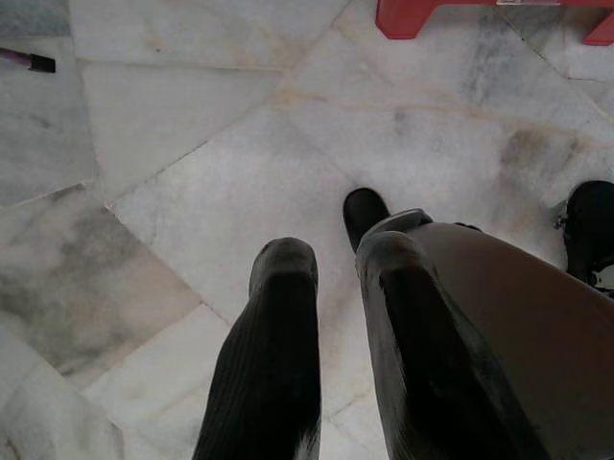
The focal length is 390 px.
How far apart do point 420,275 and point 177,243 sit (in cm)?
61.9

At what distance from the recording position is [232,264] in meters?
0.64

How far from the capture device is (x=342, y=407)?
26.09 inches

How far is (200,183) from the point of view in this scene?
0.63 metres

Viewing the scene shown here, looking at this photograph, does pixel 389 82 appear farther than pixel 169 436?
No

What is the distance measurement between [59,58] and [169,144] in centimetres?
22.1

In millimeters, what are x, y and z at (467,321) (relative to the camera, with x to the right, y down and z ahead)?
(27, 16, 68)

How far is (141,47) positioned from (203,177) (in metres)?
0.22

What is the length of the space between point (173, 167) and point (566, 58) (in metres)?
0.61

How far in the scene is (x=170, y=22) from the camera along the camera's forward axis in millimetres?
595

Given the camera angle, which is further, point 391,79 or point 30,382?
point 30,382

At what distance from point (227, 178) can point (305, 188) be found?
12.5cm

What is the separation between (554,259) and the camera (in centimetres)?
60.2

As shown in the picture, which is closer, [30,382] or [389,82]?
[389,82]

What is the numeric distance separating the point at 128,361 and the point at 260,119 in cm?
48.0

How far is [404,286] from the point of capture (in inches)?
2.79

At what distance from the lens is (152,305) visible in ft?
2.18

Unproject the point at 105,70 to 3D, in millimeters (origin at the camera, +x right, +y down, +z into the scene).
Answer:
(-326, -255, 613)

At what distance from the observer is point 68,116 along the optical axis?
0.63 metres

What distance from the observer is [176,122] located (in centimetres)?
61.5

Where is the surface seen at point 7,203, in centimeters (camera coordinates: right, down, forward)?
(-52.0, -4.7, 66.3)
